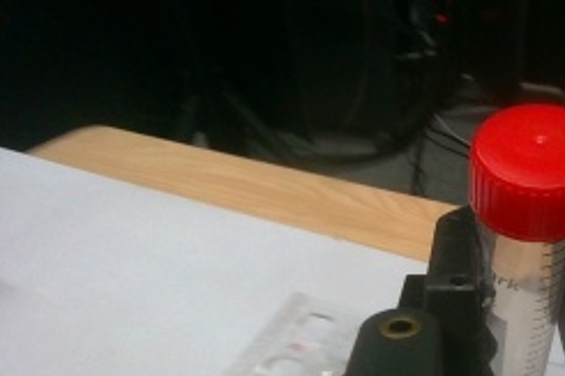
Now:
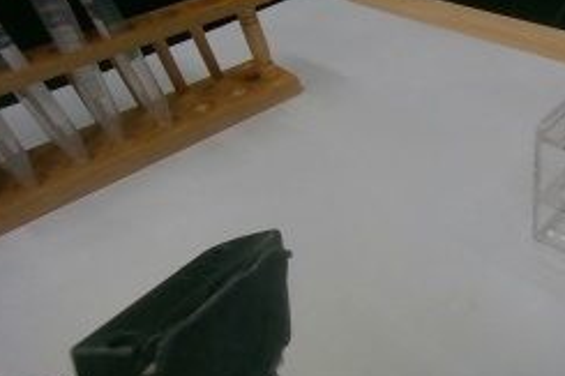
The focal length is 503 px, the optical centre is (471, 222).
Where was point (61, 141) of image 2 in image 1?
out of view
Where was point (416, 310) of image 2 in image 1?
out of view
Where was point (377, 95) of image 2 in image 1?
[49, 312]
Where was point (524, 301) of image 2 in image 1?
out of view
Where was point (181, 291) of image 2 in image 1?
on the gripper
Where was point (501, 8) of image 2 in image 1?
[292, 104]
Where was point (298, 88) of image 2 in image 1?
out of view
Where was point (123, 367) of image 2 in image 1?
on the gripper
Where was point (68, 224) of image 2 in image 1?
out of view
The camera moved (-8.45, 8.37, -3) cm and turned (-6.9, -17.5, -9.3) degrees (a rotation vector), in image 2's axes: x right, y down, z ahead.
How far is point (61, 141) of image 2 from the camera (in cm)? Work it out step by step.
In image 1: out of view, so can't triangulate
Estimated depth ≈ 33.9 cm
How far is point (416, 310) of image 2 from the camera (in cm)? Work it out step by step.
In image 1: out of view, so can't triangulate
Estimated depth ≈ 25.0 cm
